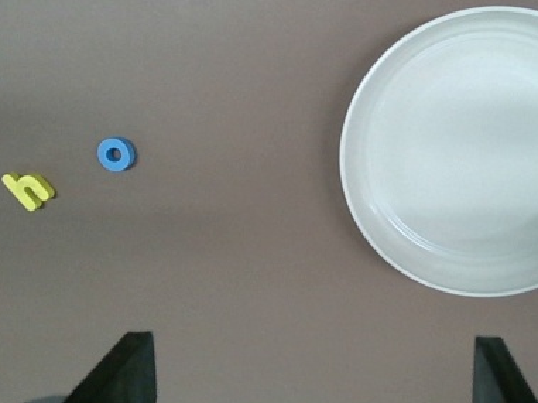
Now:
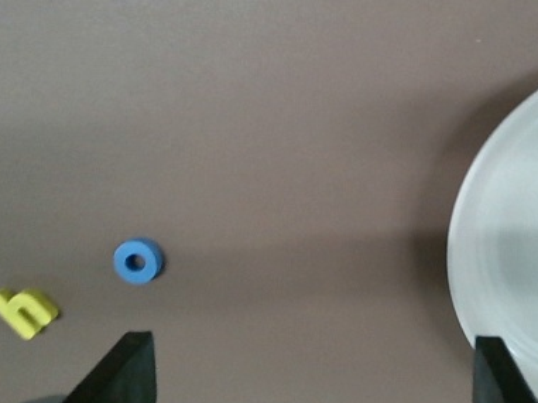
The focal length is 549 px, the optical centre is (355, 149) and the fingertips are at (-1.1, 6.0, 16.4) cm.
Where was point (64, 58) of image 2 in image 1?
out of view
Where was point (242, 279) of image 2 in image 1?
[194, 172]
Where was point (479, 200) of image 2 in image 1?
[367, 119]
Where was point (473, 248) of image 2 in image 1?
[361, 155]
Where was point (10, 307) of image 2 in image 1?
[18, 185]
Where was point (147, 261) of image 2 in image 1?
[123, 154]
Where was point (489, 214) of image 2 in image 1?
[375, 129]
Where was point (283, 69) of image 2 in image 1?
[228, 12]
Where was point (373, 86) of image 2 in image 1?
[294, 28]
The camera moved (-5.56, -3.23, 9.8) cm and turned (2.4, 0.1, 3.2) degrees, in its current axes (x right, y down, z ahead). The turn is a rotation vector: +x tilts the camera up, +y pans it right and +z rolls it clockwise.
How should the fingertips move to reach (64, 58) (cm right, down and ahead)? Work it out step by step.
Same point in image 1: out of view, so can't triangulate
Depth by eye: about 28.7 cm
Right of the camera: about -15.4 cm
Down from the camera: about -4.8 cm
Offset = (right, down, depth) - fingertips = (-15.4, -4.8, 28.7) - (-1.1, 6.0, 16.4) = (-14.3, -10.8, 12.3) cm
Between the fingers? no
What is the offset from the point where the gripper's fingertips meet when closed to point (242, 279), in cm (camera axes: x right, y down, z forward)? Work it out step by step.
Same point in image 1: (194, 172)
Lens distortion: small
Without the rotation = (194, 172) rotated by (-2.4, -0.1, -3.2) degrees = (195, 204)
Parallax in y = 204 - 279 = -75 px
Pixels from centre = 204 - 149 = 55 px
Depth = (focal length * move down - pixels from centre * move ahead) / parallax = (549 * (-3.23) - 55 * 9.8) / (-75) = (-1773.27 - 539) / (-75) = -2312.27 / (-75) = 30.8 cm
Right of the camera = (x - centre x) * depth / focal length = (242 - 355) * 30.8 / 549 = -6.3 cm
Down from the camera = (y - centre y) * depth / focal length = (279 - 149) * 30.8 / 549 = 7.3 cm
Offset = (right, down, depth) - fingertips = (-6.3, 7.3, 30.8) - (-1.1, 6.0, 16.4) = (-5.2, 1.3, 14.4) cm
Between the fingers? no
